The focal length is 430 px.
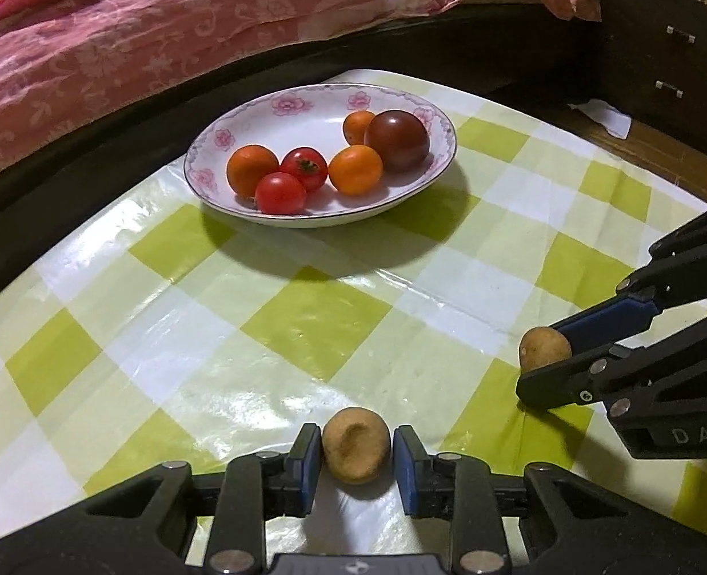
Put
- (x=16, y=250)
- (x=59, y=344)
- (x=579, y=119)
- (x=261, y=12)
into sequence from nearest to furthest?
(x=59, y=344) < (x=16, y=250) < (x=261, y=12) < (x=579, y=119)

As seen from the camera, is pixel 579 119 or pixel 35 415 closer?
pixel 35 415

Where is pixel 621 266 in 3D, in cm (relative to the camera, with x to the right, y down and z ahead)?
(16.4, -1.7, 22.5)

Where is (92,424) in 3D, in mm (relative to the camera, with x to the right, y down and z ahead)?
(-127, 63, 170)

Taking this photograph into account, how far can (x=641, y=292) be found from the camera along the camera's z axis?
5.63 inches

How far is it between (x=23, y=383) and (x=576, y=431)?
0.29 metres

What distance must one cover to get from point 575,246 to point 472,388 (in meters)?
0.12

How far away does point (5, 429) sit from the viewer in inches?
6.46

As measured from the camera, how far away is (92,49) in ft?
0.77

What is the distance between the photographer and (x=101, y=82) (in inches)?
9.93

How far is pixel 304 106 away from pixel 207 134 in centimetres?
8.7

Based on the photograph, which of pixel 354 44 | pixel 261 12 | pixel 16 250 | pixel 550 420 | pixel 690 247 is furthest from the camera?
pixel 354 44

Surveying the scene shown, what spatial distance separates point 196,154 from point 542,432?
10.59 inches

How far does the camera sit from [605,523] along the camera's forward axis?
0.06m

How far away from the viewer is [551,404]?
0.16m

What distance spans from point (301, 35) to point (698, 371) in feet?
1.34

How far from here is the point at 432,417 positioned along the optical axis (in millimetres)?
171

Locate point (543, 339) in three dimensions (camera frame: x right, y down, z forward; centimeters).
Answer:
(8.1, 2.1, 16.7)

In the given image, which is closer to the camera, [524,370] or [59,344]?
[524,370]

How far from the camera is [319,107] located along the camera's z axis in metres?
0.33

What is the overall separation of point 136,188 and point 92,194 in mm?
36

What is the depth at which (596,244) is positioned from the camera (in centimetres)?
23.8

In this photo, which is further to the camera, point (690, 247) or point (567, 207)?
point (567, 207)
